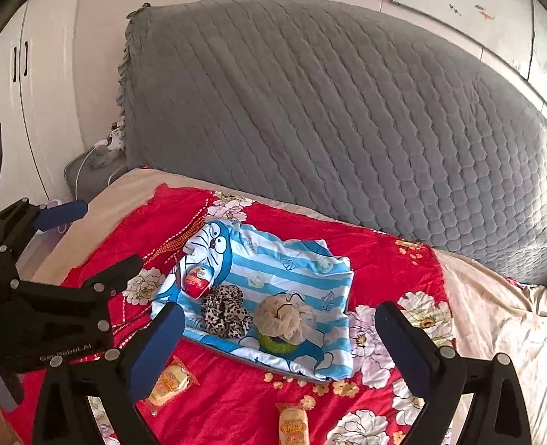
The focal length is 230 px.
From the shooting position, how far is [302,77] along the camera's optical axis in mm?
482

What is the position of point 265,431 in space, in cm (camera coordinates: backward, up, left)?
(-22.6, -29.1, 1.4)

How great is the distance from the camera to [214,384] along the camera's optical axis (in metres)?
0.280

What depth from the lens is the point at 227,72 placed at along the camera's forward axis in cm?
51.0

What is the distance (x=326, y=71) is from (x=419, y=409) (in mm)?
713

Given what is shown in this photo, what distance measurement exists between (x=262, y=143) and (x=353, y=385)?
1.888 feet

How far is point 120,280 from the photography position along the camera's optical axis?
12.2 cm

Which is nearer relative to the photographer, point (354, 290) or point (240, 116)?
point (354, 290)

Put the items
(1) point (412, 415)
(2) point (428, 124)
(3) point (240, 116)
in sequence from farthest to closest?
1. (3) point (240, 116)
2. (2) point (428, 124)
3. (1) point (412, 415)

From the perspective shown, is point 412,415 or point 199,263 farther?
point 199,263

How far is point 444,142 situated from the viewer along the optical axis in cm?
45.0

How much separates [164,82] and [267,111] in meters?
0.344

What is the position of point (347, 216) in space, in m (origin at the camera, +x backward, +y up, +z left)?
(-0.624, 0.019, -0.207)

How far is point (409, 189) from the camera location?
0.541 m

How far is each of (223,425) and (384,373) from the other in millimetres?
264

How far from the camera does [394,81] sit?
1.387ft

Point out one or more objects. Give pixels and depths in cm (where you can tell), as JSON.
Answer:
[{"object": "red toy egg", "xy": [197, 283], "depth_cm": 36.9}, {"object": "white wardrobe", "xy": [19, 86]}, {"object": "blue-and-white striped cartoon cloth", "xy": [284, 271], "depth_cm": 44.6}, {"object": "leopard scrunchie", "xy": [223, 313], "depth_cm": 35.7}, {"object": "beige scrunchie", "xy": [285, 315], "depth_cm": 31.2}]

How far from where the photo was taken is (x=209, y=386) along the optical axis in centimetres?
27.6
